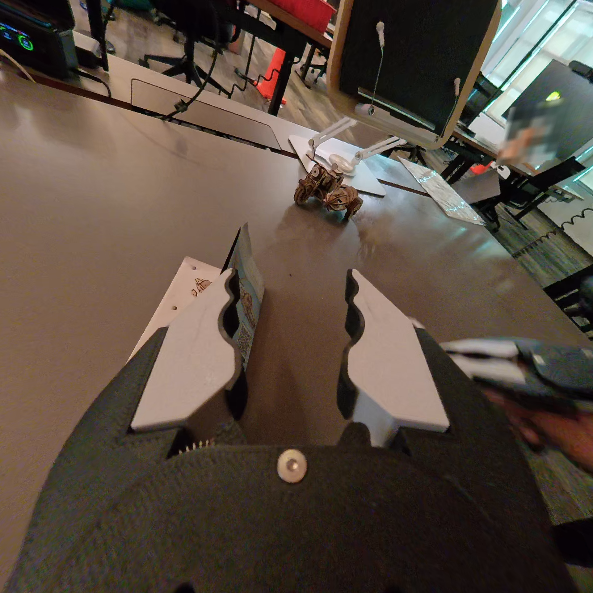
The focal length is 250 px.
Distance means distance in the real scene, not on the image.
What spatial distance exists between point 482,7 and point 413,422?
673 mm

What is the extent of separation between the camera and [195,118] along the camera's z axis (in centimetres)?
43.5

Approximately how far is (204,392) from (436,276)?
0.502 metres

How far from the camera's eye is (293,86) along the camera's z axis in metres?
3.415

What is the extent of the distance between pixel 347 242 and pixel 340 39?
0.267 meters

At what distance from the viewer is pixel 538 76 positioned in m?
4.649

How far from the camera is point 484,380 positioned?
246 mm

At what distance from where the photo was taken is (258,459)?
0.168 feet

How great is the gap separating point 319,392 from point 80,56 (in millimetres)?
585

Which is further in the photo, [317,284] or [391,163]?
[391,163]

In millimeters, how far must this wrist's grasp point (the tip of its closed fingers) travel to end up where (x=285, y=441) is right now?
142

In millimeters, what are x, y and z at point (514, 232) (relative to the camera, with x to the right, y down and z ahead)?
(3362, -989, 3839)

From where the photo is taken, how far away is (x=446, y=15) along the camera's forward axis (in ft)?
1.251

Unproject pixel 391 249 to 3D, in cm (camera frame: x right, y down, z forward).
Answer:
(17.6, -8.7, 46.1)

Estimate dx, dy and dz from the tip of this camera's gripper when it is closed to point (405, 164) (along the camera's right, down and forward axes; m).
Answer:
(0.365, -0.426, 0.676)

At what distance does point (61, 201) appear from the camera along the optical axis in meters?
0.241

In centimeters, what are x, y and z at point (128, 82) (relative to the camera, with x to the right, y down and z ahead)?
(-27.5, -35.0, 40.8)

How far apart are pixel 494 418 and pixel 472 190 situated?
3.728m

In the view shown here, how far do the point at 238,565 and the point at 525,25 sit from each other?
27.365 feet

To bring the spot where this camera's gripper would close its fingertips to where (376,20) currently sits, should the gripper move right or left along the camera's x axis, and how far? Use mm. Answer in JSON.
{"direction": "right", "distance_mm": 108}

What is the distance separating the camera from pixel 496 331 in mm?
448

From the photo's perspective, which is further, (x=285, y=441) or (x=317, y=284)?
(x=317, y=284)

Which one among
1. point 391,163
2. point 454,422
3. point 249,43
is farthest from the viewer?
point 249,43

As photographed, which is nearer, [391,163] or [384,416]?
[384,416]

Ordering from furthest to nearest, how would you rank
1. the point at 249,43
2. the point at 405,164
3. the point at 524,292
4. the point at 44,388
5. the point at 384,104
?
the point at 249,43 > the point at 405,164 > the point at 524,292 > the point at 384,104 > the point at 44,388

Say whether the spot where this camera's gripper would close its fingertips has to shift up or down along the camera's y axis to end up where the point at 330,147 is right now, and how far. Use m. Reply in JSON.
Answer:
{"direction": "up", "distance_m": 0.359}

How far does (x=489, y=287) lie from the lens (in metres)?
0.545
